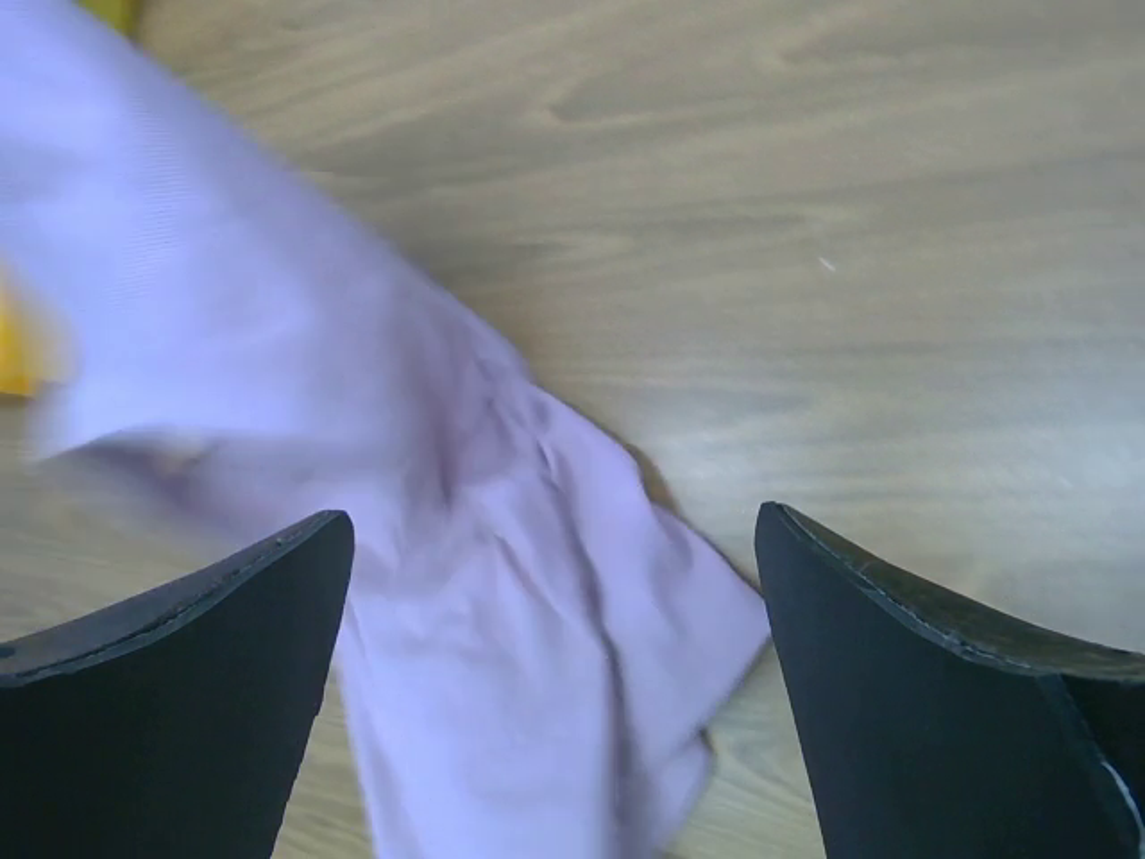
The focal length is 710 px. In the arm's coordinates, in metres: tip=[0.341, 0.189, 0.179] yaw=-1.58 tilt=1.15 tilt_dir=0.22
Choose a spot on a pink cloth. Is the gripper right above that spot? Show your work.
Pink cloth: pixel (546, 639)
Spot straight below the gripper: (738, 555)
Offset right in the picture ~ -0.078 m
Offset up in the picture ~ -0.032 m
Picture right, in the arm's axes = (cos(yaw), sin(yaw)) = (cos(-1.58), sin(-1.58)) = (-0.009, -1.000)
Picture up, in the arm's axes = (-sin(yaw), cos(yaw)) = (1.000, -0.009)
Move = offset right * picture right + offset up * picture up = -0.078 * (-0.009, -1.000) + (-0.032) * (1.000, -0.009) = (-0.031, 0.078) m
Goal = tip + move = (0.341, 0.189) + (-0.031, 0.078) = (0.310, 0.267) m
Distance to move = sqrt((-0.031)**2 + 0.078**2) = 0.084 m
Lined up (within 0.02 m)? 0.084 >= 0.02, so no
